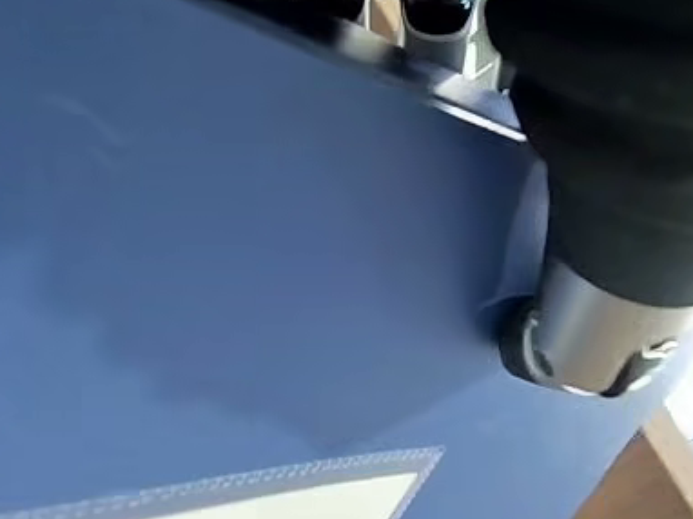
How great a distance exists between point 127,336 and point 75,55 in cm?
3.6

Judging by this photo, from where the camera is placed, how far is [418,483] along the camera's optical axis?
0.431 feet

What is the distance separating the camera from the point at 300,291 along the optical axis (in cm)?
8.5

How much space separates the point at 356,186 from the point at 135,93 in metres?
0.030

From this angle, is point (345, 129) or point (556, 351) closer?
point (345, 129)

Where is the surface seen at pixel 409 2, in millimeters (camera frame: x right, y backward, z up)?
(14, -123, 56)

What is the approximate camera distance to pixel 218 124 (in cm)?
6.4

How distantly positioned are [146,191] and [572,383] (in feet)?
0.258

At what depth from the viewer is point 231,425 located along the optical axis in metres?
0.094

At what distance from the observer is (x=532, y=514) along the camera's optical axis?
0.172m

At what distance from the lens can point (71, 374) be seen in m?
0.076

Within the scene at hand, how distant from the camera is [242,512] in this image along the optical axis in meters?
0.108

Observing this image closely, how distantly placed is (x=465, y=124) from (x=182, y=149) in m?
0.039

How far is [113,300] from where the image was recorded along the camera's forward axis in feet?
0.238

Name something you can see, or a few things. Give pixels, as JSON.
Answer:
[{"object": "cover", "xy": [64, 253]}]

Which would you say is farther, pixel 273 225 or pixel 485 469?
pixel 485 469

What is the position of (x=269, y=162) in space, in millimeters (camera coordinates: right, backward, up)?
(-9, -69, 12)
